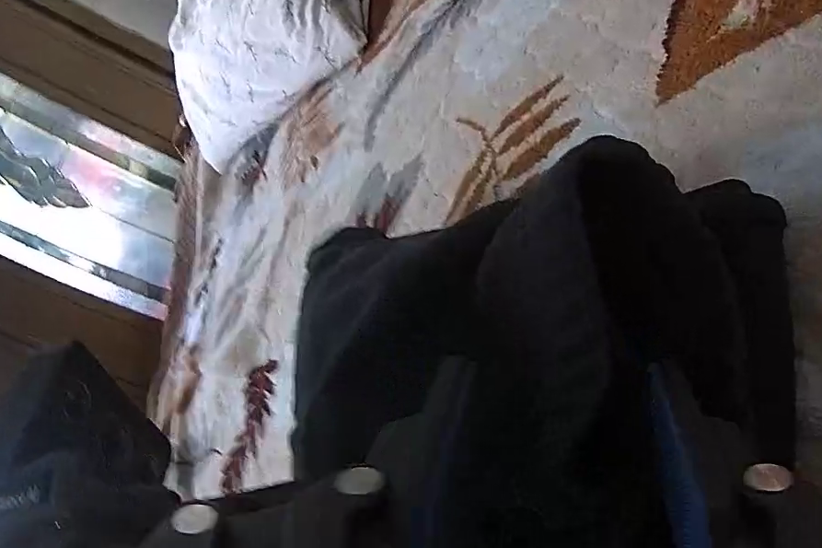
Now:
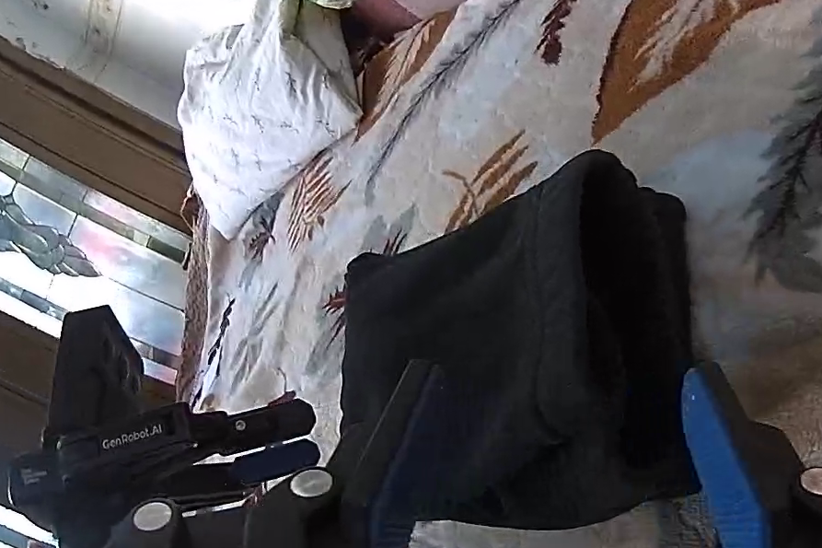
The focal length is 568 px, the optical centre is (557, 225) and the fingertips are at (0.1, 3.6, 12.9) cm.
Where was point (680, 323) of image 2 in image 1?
[764, 381]
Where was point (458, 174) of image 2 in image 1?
[476, 123]
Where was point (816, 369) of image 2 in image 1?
out of view
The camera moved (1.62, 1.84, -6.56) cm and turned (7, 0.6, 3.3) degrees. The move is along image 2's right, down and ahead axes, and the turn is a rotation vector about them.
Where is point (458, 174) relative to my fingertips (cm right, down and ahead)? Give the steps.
Same point in image 1: (476, 123)
Lens distortion: small
Corrected for the turn = (476, 123) rotated by (-7, -0.6, -3.3) degrees = (467, 198)
Shift in y = 198 - 174 = 24 px
Pixels from centre = 198 - 225 = -27 px
Depth = (focal length * move down - pixels from centre * move ahead) / shift = (568 * 1.84 - (-27) * (-6.56)) / 24 = (1045.12 - 177.12) / 24 = 868 / 24 = 36.2 cm
Right of the camera = (x - centre x) * depth / focal length = (458 - 557) * 36.2 / 568 = -6.3 cm
Down from the camera = (y - centre y) * depth / focal length = (174 - 225) * 36.2 / 568 = -3.3 cm
From the fingertips = (right, down, depth) - fingertips = (-6.3, -3.3, 36.2) - (0.1, 3.6, 12.9) = (-6.4, -6.9, 23.3) cm
Between the fingers? no
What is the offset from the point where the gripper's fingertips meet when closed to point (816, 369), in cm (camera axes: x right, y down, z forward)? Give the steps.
Same point in image 1: out of view, so can't triangulate
Depth: about 15.1 cm
Right of the camera: about 7.6 cm
Down from the camera: about 4.2 cm
From the fingertips = (right, down, depth) - fingertips = (7.6, 4.2, 15.1) - (0.1, 3.6, 12.9) = (7.5, 0.6, 2.2) cm
Between the fingers? no
